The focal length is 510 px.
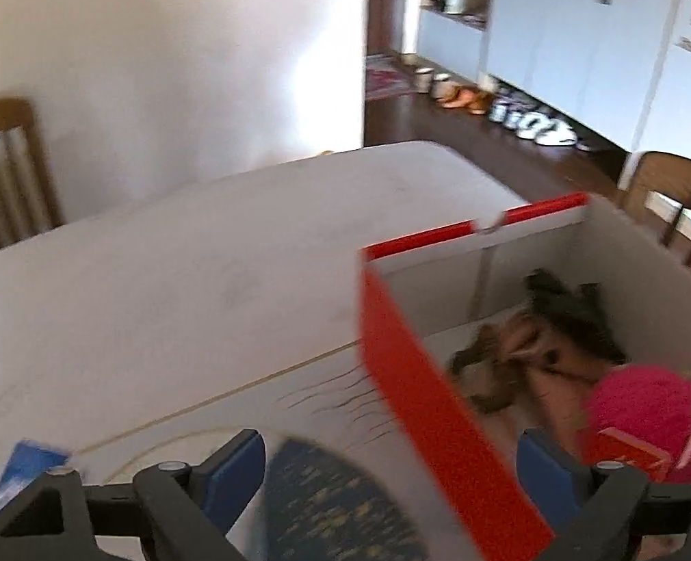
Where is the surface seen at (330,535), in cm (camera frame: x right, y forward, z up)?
(-1.2, 28.8, -15.6)

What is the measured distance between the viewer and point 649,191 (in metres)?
0.672

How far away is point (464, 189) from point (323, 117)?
89.3 centimetres

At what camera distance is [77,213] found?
3.837 ft

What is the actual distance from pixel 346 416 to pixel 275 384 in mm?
60

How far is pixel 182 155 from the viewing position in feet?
4.053

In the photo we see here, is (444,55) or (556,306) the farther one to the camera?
(444,55)

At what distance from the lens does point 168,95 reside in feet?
3.688

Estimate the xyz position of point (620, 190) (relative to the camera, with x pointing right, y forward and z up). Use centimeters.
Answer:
(119.1, 198.8, 41.3)

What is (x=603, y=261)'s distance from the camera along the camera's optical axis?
38.0 centimetres

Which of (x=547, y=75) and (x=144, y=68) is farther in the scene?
(x=547, y=75)

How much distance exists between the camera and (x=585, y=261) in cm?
39.7

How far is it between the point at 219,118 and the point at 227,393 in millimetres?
1017

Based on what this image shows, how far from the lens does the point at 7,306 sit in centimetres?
43.3

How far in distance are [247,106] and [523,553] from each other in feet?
4.032

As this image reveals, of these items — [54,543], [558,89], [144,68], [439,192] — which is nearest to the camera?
[54,543]

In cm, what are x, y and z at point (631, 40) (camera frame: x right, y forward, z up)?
(110.3, 164.2, 98.4)

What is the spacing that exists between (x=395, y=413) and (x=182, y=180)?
3.604ft

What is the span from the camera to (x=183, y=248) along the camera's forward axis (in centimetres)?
49.1

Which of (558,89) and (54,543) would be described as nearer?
(54,543)

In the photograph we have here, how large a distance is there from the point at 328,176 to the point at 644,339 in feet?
1.249

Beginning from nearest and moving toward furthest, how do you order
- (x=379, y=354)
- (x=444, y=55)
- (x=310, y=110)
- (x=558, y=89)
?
(x=379, y=354) → (x=310, y=110) → (x=558, y=89) → (x=444, y=55)

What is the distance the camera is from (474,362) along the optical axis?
34.6 centimetres
